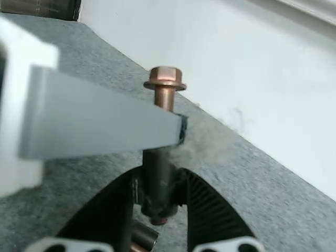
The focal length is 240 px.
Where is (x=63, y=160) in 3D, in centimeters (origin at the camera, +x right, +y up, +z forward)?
(-12.3, -3.9, 26.4)

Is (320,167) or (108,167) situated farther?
(320,167)

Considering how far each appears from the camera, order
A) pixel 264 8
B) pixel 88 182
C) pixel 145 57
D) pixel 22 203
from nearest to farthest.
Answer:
pixel 22 203 < pixel 88 182 < pixel 264 8 < pixel 145 57

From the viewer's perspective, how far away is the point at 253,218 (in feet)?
0.992

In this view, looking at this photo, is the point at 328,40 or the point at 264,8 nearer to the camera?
the point at 328,40

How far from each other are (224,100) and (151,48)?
0.217 meters

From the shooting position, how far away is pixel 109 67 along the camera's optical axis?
1.715 ft

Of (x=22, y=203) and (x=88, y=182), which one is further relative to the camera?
(x=88, y=182)

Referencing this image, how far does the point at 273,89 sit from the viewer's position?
0.430 m

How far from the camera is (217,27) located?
0.459m

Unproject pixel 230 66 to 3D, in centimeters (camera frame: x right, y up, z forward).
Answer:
(10.9, 11.8, 46.2)

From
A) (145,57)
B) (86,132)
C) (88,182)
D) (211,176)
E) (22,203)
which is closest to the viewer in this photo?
(86,132)

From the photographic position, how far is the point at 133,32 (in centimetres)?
57.9

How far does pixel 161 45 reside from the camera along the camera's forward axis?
541 millimetres

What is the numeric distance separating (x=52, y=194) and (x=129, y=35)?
0.464m

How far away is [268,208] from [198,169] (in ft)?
0.359

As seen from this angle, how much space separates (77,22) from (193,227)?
0.760m

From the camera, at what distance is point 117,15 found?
594mm

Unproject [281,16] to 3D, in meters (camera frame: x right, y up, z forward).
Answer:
(0.178, 0.183, 0.396)

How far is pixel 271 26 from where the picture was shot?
40.7cm

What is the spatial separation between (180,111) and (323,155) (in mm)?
266

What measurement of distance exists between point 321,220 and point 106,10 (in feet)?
2.113

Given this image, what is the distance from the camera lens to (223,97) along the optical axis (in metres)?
0.485
